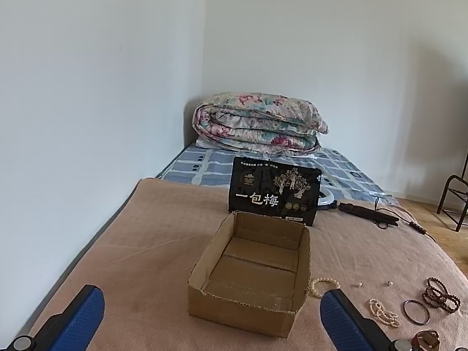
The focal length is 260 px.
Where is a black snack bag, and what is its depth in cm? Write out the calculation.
Pixel: (263, 187)
Opposite edges: (230, 183), (318, 197)
Apparent size = √((318 - 230)² + (197 - 183)²) = 89 px
Real size ≈ 23.4 cm
Depth = focal length · real size / apparent size = 260 · 23.4 / 89 = 68.4 cm
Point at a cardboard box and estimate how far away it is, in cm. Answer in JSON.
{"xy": [249, 280], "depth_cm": 45.6}
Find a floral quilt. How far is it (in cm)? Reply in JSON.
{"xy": [252, 122], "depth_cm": 133.2}
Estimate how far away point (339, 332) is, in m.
0.091
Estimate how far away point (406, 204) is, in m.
1.746
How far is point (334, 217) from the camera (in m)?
0.720
